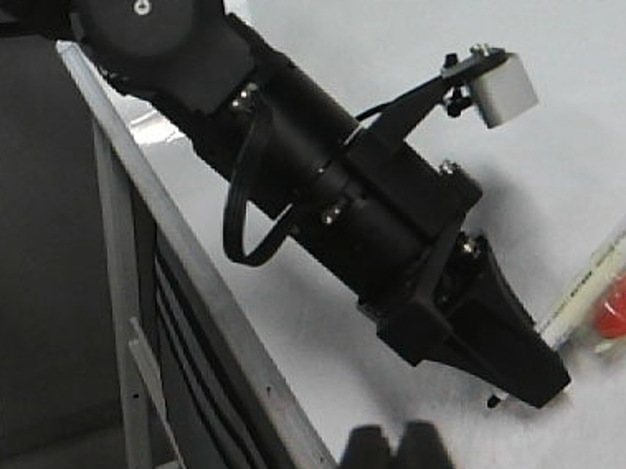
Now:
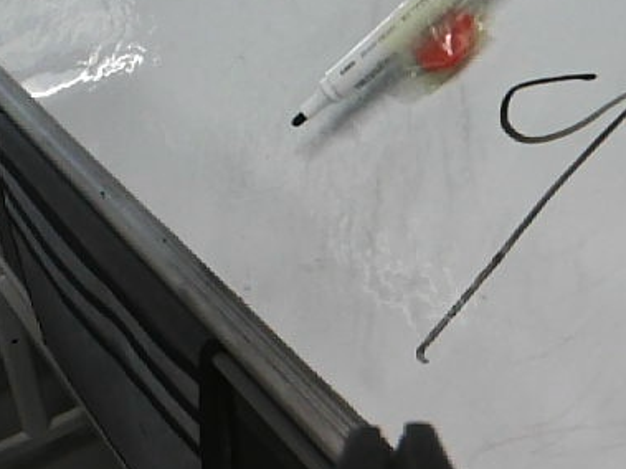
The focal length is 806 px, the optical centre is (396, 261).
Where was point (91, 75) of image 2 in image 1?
hidden
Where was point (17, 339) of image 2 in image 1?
[138, 393]
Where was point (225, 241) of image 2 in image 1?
out of view
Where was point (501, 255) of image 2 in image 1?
out of view
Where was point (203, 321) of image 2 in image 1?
out of view
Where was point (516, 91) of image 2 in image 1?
out of view
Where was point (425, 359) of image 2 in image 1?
out of view
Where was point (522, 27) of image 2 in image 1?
out of view
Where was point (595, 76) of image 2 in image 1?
out of view
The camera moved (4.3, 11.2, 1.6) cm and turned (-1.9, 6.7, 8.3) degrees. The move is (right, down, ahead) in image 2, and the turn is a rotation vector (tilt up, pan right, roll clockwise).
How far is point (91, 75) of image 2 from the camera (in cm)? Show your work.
Same point in image 1: hidden, so can't triangulate
Estimated depth ~ 49.2 cm
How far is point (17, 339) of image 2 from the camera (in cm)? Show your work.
Same point in image 1: (138, 393)
Lens distortion: small
Without the rotation = (138, 393) rotated by (1.9, -6.7, -8.3) degrees = (53, 415)
Parallax in y = 415 - 339 = 76 px
Pixels from centre = 415 - 261 = 154 px
Depth = (focal length * move down - pixels from centre * move ahead) / parallax = (806 * 11.2 - 154 * 1.6) / 76 = (9027.2 - 246.4) / 76 = 8780.8 / 76 = 115.5 cm
